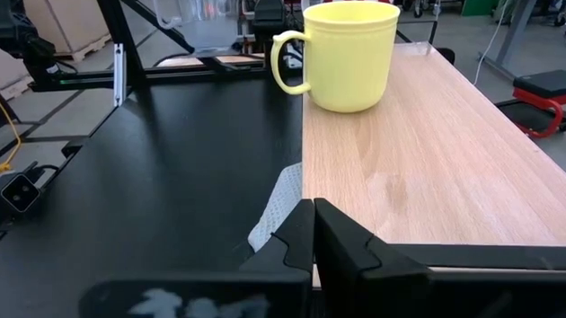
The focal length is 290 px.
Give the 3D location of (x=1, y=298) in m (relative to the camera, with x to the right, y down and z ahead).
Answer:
(-0.300, 0.149, 0.309)

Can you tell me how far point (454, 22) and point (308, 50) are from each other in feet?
14.24

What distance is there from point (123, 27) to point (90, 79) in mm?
182

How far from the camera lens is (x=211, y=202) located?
40.4 cm

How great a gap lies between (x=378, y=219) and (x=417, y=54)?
339 millimetres

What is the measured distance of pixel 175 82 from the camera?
0.74 m

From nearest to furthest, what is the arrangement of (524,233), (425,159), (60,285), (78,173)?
1. (524,233)
2. (425,159)
3. (60,285)
4. (78,173)

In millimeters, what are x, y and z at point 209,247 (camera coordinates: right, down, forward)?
(-88, 106, 347)

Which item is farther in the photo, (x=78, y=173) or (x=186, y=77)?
(x=186, y=77)

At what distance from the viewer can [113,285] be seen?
0.04 m

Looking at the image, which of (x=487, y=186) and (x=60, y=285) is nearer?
(x=487, y=186)

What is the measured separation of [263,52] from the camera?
73.7 centimetres

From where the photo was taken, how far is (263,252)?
0.213 feet

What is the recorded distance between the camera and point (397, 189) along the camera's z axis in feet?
0.68

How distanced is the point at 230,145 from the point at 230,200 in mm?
133

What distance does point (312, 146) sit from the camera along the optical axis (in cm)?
25.7

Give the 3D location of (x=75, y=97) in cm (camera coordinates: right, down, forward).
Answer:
(-196.0, -58.2, 272.2)

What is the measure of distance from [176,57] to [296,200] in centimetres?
65.9

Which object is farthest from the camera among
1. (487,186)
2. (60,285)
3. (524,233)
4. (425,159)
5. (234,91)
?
(234,91)

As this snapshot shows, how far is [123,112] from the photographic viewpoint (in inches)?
24.74

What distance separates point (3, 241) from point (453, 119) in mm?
555

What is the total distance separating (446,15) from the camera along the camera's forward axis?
12.814 ft

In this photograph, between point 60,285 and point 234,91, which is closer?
point 60,285
